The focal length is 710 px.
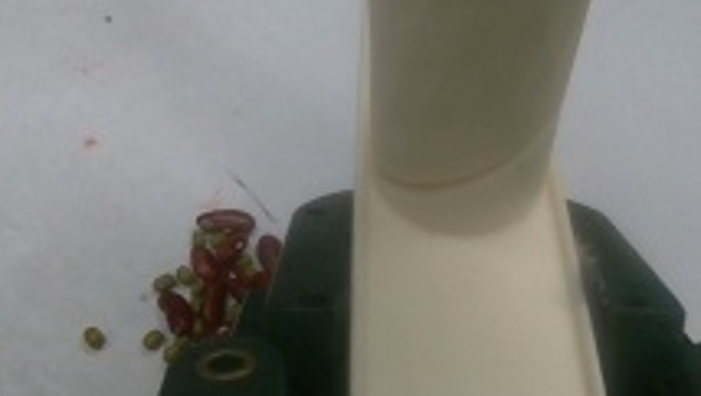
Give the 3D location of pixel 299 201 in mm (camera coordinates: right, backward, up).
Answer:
(-15, -220, -1)

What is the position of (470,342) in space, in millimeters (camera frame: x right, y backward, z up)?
(14, -80, -17)

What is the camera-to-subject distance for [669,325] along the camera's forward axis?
0.252 feet

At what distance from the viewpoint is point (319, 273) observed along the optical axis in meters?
0.086

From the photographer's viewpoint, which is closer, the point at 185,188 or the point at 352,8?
the point at 185,188

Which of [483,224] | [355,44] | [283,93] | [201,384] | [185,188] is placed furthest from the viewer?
[355,44]

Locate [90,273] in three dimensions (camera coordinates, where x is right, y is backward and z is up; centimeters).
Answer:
(-6.8, -19.0, -2.0)

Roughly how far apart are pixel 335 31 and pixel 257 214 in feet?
0.332

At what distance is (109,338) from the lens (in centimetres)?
17.8

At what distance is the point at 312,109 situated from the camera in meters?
0.249

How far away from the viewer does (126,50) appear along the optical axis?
0.827 ft

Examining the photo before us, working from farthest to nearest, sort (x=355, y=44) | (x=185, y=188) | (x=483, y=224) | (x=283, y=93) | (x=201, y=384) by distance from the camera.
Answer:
(x=355, y=44) → (x=283, y=93) → (x=185, y=188) → (x=483, y=224) → (x=201, y=384)

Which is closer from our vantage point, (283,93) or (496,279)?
(496,279)

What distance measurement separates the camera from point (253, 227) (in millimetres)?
209

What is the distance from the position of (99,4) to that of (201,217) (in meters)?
0.109

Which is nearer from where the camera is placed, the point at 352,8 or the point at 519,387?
the point at 519,387

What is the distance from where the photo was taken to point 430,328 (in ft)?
0.268

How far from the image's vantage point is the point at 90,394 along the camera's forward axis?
16.7 cm

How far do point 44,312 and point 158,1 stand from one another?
140mm

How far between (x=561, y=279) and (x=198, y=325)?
11.9cm

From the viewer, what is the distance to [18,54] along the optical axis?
0.241 m

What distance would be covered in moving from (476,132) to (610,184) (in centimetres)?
18.3
